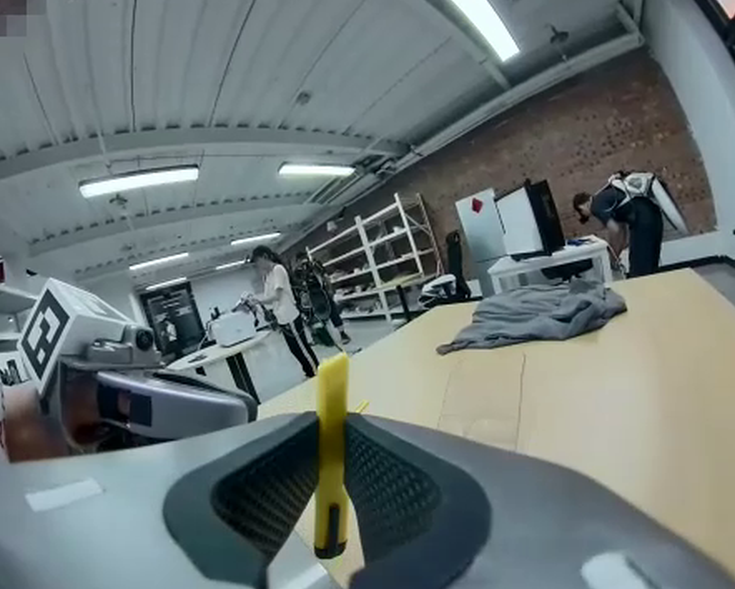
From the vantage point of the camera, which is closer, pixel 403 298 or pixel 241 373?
pixel 241 373

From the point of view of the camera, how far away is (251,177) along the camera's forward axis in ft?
11.487

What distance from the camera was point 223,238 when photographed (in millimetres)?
4785

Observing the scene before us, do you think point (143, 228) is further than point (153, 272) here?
No

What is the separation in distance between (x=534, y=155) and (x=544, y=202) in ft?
7.460

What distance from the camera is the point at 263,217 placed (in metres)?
4.784

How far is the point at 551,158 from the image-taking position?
110.33 inches

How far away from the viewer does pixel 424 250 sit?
178.28 inches

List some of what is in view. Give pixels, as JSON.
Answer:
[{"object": "yellow utility knife", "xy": [333, 445]}]

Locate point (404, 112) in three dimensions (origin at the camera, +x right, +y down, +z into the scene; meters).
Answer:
(0.571, -2.531, 3.102)

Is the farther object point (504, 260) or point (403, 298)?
point (403, 298)

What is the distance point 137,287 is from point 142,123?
396.0 centimetres

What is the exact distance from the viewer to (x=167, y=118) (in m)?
1.663

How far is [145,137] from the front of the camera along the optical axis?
1637mm

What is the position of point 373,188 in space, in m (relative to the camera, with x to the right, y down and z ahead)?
(0.145, -2.176, 5.009)

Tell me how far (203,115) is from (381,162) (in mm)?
3020

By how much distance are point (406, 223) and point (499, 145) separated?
1838 millimetres

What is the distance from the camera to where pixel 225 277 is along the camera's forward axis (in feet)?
16.084
